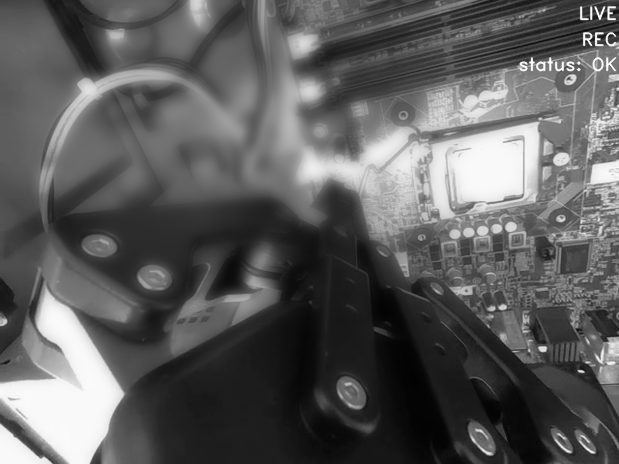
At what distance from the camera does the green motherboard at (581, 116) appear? About 7.2 inches.
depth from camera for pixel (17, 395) It's roughly 4.7 inches from the lens.
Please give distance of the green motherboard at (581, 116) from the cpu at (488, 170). Straight line: 1.9 inches.
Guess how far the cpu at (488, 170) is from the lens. Looks like 7.7 inches.
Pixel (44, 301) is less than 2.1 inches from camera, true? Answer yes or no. no
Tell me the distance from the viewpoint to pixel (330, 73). Looks like 7.2 inches.
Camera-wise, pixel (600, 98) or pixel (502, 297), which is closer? The closer one is pixel (600, 98).
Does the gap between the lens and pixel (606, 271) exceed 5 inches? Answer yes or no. yes
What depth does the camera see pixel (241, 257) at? Estimated at 4.4 inches.
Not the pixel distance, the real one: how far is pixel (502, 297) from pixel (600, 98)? I'd say 4.9 inches.
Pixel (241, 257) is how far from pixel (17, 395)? ~3.4 inches
